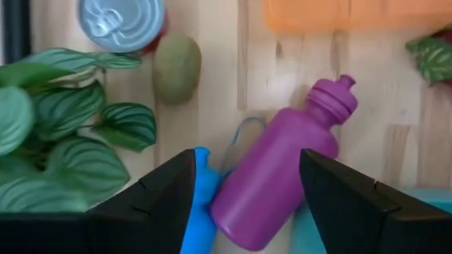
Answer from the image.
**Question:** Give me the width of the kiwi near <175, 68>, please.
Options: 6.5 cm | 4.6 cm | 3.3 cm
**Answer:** 4.6 cm

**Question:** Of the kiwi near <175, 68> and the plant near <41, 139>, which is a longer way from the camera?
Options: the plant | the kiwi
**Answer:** the kiwi

